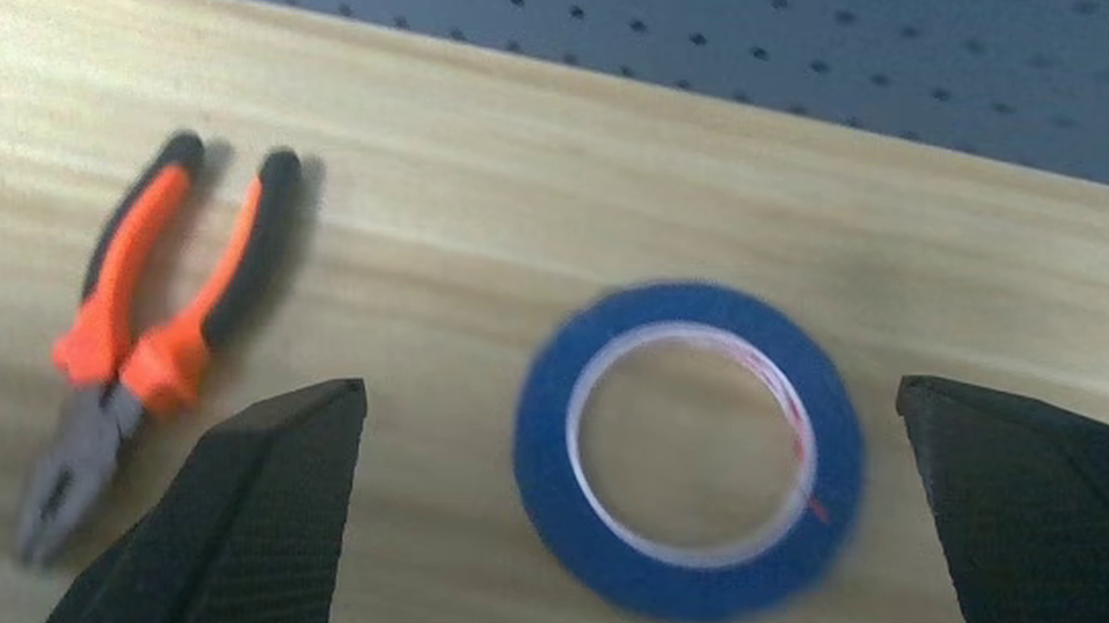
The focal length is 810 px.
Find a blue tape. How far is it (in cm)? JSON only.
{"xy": [636, 572], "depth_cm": 22.8}
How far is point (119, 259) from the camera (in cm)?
25.4
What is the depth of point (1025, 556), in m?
0.078
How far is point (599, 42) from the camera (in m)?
0.313
